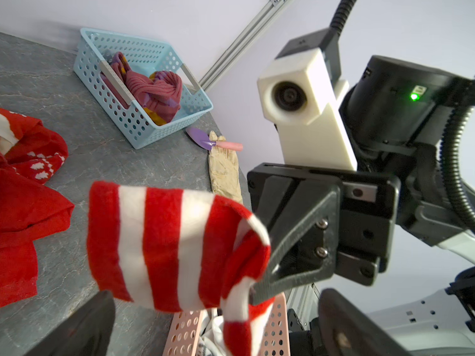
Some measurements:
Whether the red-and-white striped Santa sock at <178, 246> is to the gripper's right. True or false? False
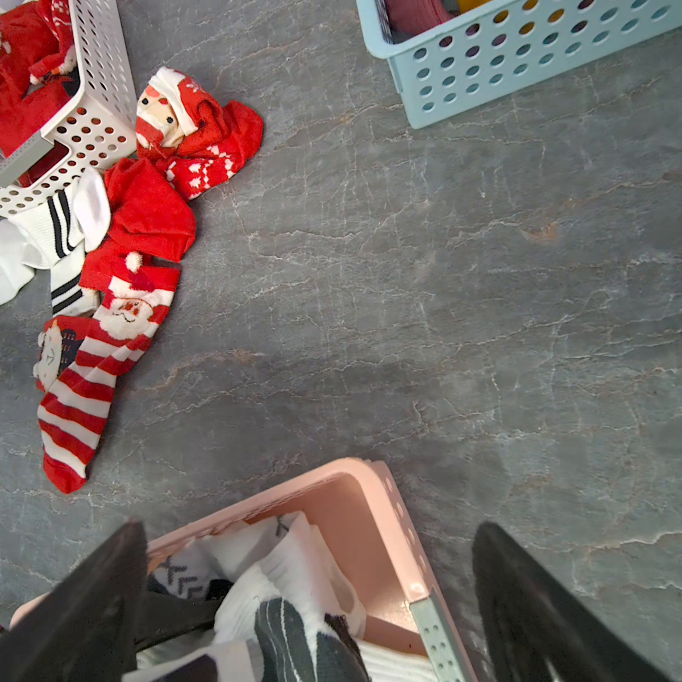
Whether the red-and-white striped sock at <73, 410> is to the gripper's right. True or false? False
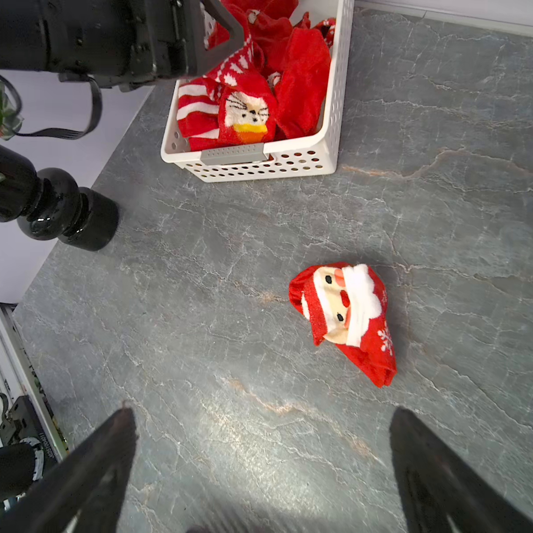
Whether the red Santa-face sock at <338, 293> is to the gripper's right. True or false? True
